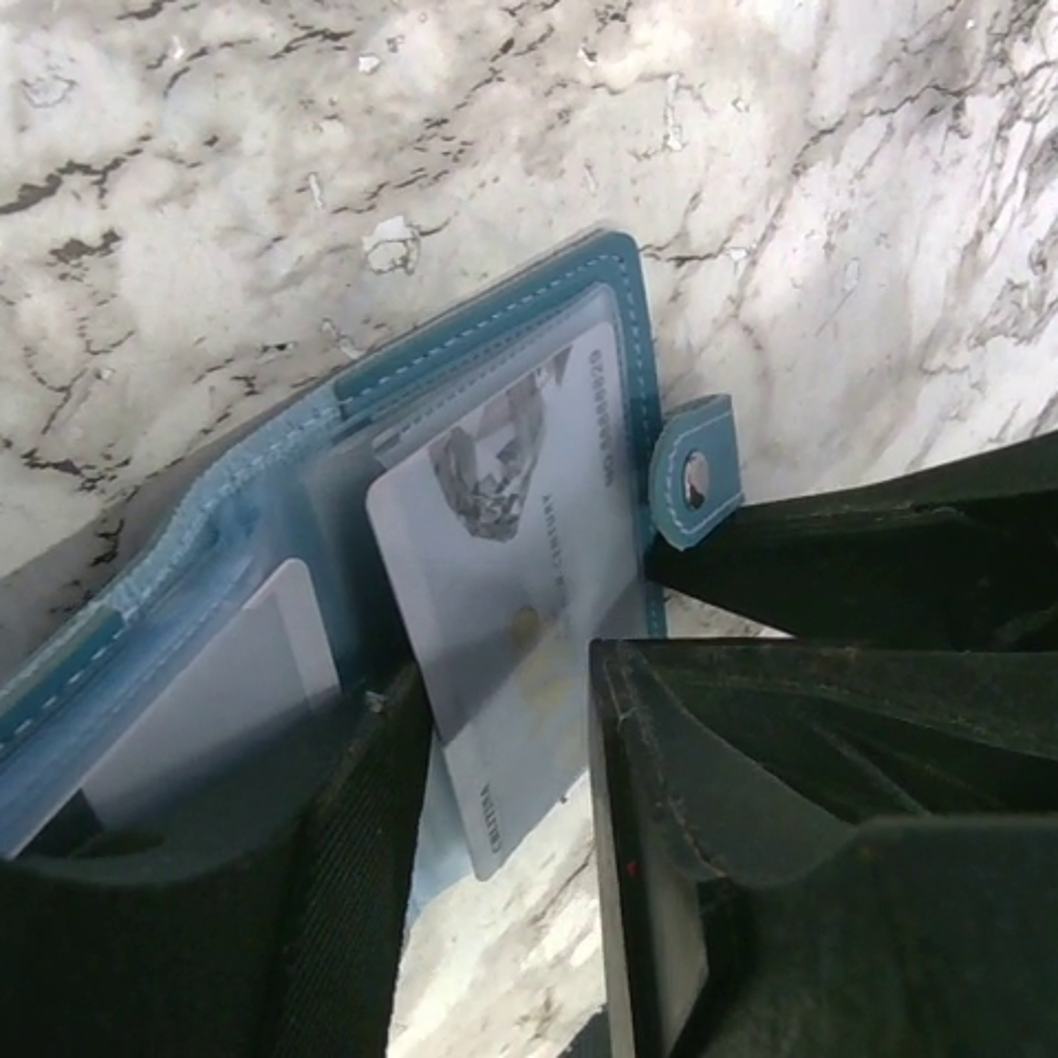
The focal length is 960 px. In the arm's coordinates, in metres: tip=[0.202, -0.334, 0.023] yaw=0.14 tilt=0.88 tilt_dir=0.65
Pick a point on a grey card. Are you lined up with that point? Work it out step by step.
Grey card: at (494, 574)
Where the gripper would land if lowered vertically: (507, 658)
Gap right in the image ≈ -0.002 m
Gap up in the image ≈ 0.015 m
Image right, in the arm's axes = (cos(yaw), sin(yaw)) = (cos(0.14), sin(0.14)) = (0.990, 0.140)
Image up, in the arm's axes = (-sin(yaw), cos(yaw)) = (-0.140, 0.990)
Move = gap right * image right + gap up * image up = -0.002 * (0.990, 0.140) + 0.015 * (-0.140, 0.990) = (-0.004, 0.015) m
Goal = tip + move = (0.202, -0.334) + (-0.004, 0.015) = (0.198, -0.319) m
Length of the move = sqrt((-0.004)^2 + 0.015^2) = 0.016 m
Lined up (within 0.02 m)? 0.016 < 0.02, so yes
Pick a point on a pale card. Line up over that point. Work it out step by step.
Pale card: at (252, 662)
Where the gripper would land if lowered vertically: (507, 658)
Gap right in the image ≈ -0.044 m
Gap up in the image ≈ 0.024 m
Image right, in the arm's axes = (cos(yaw), sin(yaw)) = (cos(0.14), sin(0.14)) = (0.990, 0.140)
Image up, in the arm's axes = (-sin(yaw), cos(yaw)) = (-0.140, 0.990)
Move = gap right * image right + gap up * image up = -0.044 * (0.990, 0.140) + 0.024 * (-0.140, 0.990) = (-0.047, 0.018) m
Goal = tip + move = (0.202, -0.334) + (-0.047, 0.018) = (0.155, -0.316) m
Length of the move = sqrt((-0.047)^2 + 0.018^2) = 0.050 m
Lined up before the move (within 0.02 m)? 0.050 >= 0.02, so no
